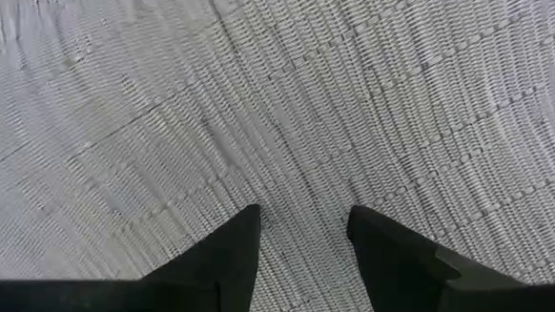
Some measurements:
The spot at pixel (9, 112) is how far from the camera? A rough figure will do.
0.12 m
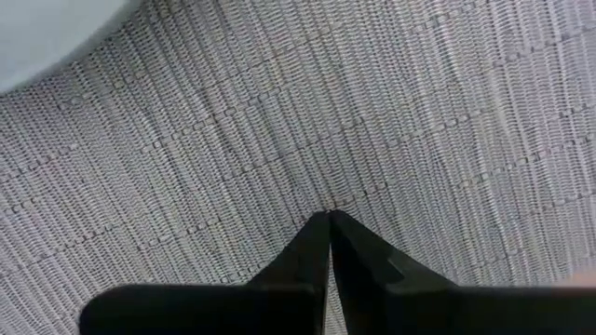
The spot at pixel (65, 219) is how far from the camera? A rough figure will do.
0.10 m
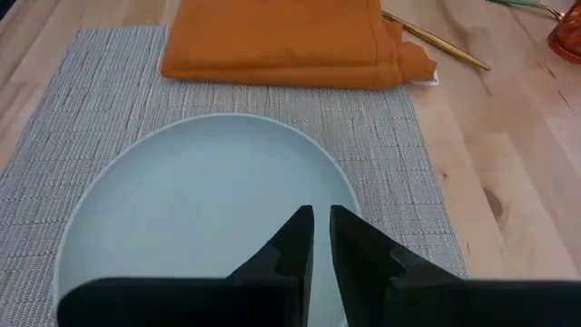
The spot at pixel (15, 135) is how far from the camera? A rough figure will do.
0.26 m
